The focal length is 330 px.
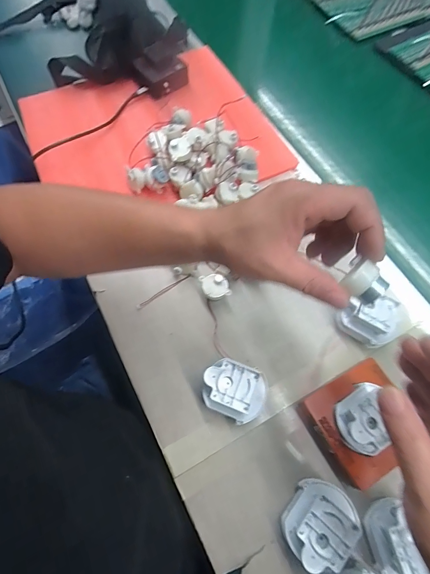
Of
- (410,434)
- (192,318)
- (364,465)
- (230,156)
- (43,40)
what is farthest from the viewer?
(43,40)

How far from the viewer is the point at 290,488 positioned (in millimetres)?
348

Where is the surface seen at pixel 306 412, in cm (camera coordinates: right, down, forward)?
(10.3, 14.2, 36.9)

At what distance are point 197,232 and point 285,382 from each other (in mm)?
229

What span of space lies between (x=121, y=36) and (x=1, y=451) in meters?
0.648

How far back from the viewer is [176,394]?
387mm

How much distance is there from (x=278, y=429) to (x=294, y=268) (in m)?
0.219

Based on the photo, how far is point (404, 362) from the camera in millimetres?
277

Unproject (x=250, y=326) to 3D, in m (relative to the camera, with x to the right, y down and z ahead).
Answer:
(0.046, 0.051, 0.420)

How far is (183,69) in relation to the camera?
57.5cm

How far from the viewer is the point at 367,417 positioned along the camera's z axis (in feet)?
1.074

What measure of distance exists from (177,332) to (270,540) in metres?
0.236

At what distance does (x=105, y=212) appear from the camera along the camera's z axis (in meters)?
0.288

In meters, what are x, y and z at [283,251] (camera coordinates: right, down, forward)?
(0.049, -0.025, 0.234)

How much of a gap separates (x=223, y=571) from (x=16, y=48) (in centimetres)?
95.8

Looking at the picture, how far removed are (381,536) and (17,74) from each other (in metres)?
0.989

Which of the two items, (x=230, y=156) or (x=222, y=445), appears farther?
(x=230, y=156)

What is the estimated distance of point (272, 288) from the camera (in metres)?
0.444

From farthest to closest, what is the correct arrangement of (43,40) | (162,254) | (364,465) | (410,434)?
(43,40), (364,465), (162,254), (410,434)

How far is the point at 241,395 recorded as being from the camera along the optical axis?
33.9cm

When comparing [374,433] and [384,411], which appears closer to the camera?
[384,411]

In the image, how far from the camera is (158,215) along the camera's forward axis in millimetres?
269

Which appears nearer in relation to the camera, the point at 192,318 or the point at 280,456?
the point at 280,456
